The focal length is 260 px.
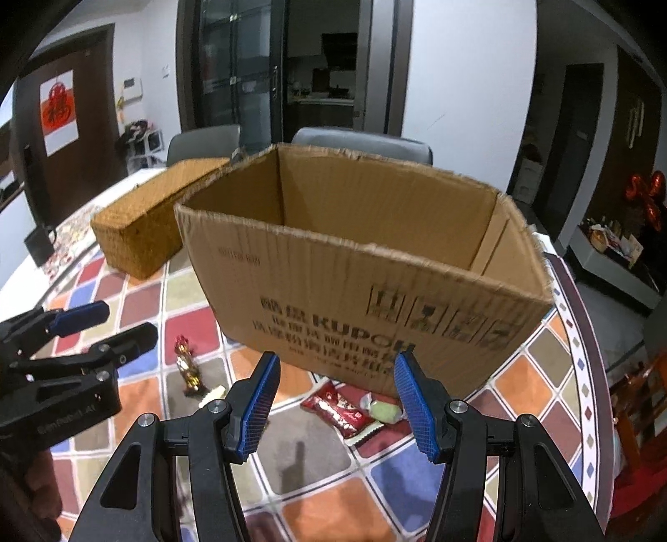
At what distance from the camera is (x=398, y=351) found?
5.91 inches

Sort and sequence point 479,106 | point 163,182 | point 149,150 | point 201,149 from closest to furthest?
point 163,182 < point 201,149 < point 479,106 < point 149,150

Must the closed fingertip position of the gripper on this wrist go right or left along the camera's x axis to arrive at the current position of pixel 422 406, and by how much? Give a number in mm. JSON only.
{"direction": "right", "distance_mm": 29}

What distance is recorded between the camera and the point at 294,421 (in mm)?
189

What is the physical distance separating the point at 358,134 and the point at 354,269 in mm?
577

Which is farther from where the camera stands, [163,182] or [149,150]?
[149,150]

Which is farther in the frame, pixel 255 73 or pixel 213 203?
pixel 255 73

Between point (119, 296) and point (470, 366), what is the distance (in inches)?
16.60

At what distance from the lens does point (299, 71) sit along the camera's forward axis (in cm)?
264.0

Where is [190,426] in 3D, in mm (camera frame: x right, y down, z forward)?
(-47, 44, 64)

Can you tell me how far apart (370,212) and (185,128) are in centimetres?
195.0

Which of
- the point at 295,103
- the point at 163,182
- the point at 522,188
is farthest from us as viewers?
the point at 295,103

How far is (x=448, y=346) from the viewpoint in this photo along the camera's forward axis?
0.130 metres

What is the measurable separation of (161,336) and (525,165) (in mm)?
3575

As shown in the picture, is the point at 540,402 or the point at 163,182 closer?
the point at 540,402

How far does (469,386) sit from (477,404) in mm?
73

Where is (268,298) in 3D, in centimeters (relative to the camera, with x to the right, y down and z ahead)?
(-4.3, 0.7, 15.9)

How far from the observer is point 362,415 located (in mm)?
180

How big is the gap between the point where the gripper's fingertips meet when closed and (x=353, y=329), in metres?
0.025

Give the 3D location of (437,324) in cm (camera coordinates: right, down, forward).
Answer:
(5.1, 1.9, 12.2)

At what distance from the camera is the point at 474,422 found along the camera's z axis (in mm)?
67

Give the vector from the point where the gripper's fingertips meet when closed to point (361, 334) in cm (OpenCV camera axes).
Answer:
(1.3, -0.9, 2.1)

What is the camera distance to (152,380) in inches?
7.80

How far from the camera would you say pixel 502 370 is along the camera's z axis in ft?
0.729

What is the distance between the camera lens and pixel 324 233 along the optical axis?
0.943ft

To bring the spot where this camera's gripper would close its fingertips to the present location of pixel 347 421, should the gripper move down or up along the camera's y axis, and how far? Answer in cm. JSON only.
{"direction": "down", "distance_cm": 6.6}

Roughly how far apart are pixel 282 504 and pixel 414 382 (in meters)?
0.150
